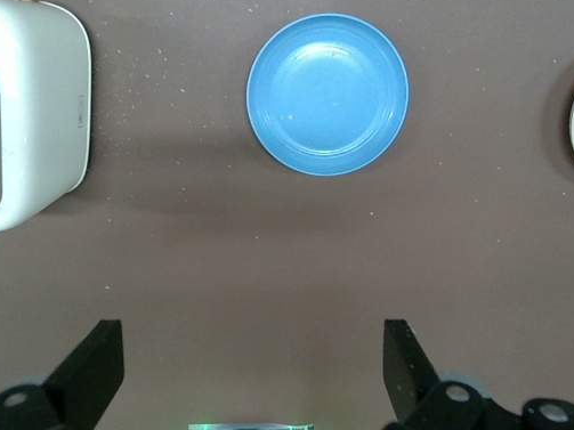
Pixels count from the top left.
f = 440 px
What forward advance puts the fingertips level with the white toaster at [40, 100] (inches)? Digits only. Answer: 10.1
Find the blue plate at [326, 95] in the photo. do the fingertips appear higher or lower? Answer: lower
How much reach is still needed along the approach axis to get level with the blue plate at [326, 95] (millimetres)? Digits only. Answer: 405
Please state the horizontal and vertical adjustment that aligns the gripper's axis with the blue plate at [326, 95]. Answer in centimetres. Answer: right 6.5; up 11.0
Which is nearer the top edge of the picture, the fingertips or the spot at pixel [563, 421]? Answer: the fingertips
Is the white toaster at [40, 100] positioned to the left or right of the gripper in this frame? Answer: left
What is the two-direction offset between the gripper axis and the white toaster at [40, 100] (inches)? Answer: left 8.6; up 3.8
